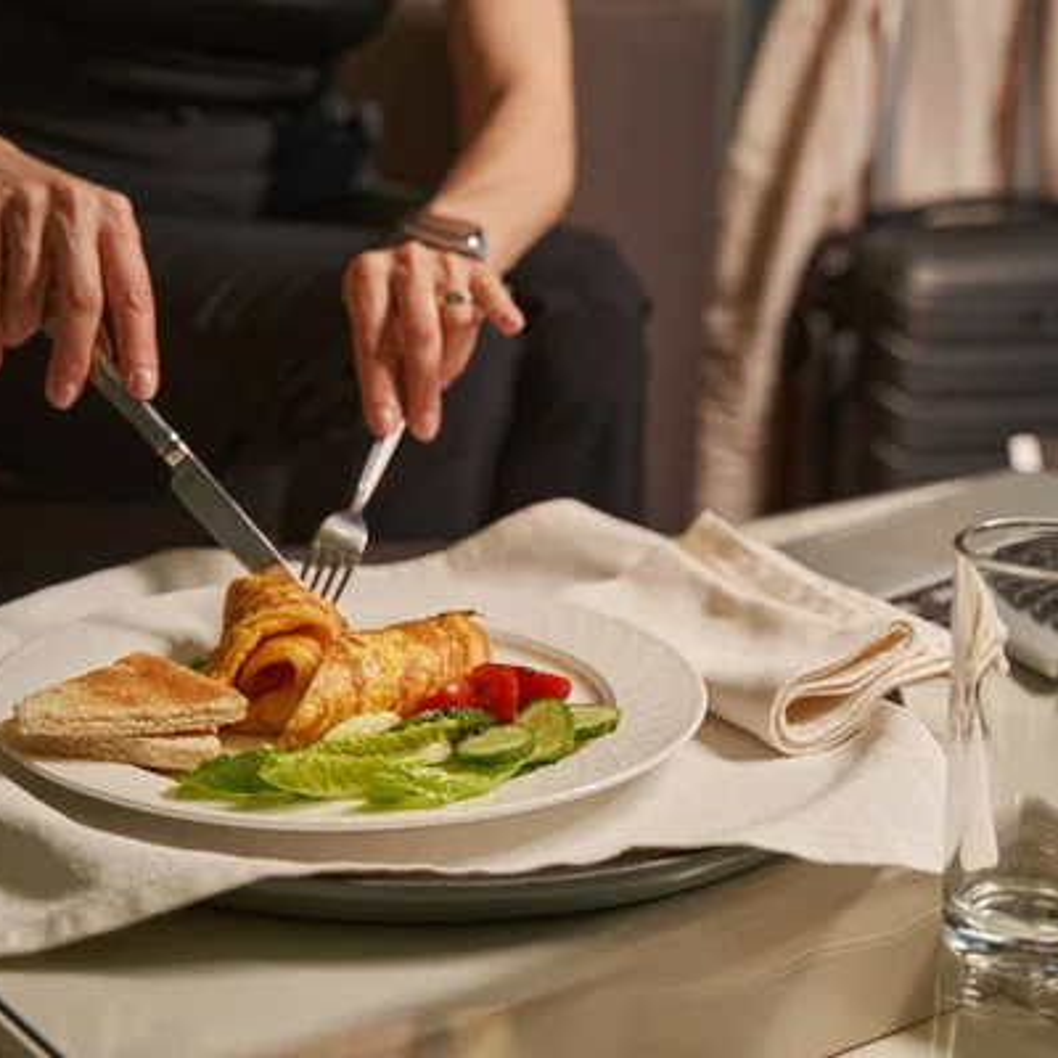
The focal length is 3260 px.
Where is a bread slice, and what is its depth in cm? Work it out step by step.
Location: (130, 702)
Edge pixels: (14, 710), (242, 696)
Size in the image = sqrt((242 - 14)^2 + (710 - 696)^2) = 228 px
Real size: about 7.8 cm
Distance = focal length * real size / size in the image = 3260 * 7.8 / 228 = 111.5 cm
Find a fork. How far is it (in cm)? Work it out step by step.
Location: (347, 527)
Edge pixels: (316, 593), (400, 424)
Size in the image = sqrt((400 - 316)^2 + (593 - 424)^2) = 189 px
Real size: about 7.7 cm
Distance = focal length * real size / size in the image = 3260 * 7.7 / 189 = 132.8 cm
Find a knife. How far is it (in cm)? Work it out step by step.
Location: (191, 477)
Edge pixels: (96, 350), (294, 583)
Size in the image = sqrt((294 - 96)^2 + (583 - 350)^2) = 306 px
Real size: about 12.5 cm
Distance = focal length * real size / size in the image = 3260 * 12.5 / 306 = 133.2 cm
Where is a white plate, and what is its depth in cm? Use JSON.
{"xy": [376, 604], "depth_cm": 131.4}
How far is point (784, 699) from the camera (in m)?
1.17
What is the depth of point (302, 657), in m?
1.17
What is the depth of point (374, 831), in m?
1.06
